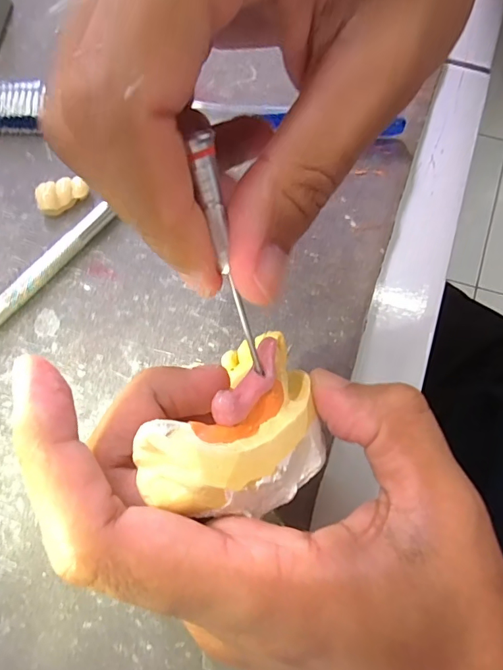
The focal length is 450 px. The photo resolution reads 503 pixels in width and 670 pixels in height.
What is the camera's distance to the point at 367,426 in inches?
4.71

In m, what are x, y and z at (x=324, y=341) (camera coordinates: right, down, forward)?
(0.028, 0.006, 0.185)

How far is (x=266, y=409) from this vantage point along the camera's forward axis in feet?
0.396

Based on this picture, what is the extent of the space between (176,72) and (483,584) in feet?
0.427

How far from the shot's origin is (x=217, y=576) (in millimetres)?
83

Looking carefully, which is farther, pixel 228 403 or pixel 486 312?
pixel 486 312

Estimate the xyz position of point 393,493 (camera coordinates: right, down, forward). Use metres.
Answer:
(0.037, 0.044, 0.117)

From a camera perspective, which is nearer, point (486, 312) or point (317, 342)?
point (317, 342)

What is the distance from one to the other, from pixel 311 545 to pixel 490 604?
0.052 meters

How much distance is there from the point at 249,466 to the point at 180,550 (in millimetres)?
26

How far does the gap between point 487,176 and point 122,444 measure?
127.2cm

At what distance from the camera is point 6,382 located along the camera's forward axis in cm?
17.4

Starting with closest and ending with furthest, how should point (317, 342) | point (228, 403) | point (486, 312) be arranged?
point (228, 403)
point (317, 342)
point (486, 312)

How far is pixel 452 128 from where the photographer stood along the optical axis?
22.7 centimetres

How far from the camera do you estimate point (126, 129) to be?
0.081 metres

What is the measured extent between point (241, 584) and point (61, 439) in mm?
47

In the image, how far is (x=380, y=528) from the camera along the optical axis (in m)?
0.110

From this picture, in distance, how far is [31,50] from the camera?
229 millimetres

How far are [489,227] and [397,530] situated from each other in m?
1.153

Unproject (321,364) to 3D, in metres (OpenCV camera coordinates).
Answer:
(0.027, 0.015, 0.182)

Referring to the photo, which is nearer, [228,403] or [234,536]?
[234,536]

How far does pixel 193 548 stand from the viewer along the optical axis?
0.280 feet

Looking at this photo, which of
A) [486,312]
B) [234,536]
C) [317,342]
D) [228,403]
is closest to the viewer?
[234,536]
